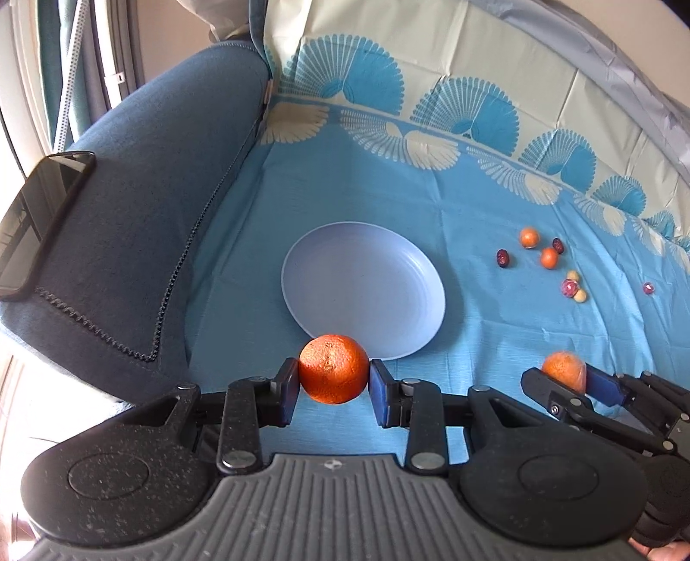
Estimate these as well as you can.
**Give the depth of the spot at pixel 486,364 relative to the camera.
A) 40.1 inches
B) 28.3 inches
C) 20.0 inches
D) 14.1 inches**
D)

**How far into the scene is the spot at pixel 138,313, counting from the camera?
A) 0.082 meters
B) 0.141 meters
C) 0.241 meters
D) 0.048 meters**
C)

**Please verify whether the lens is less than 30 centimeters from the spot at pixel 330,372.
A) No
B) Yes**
B)

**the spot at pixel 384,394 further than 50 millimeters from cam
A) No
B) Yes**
B)

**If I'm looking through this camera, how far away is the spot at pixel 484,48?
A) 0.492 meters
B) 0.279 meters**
A)

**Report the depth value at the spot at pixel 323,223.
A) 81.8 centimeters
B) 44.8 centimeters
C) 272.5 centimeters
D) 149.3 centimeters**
B)

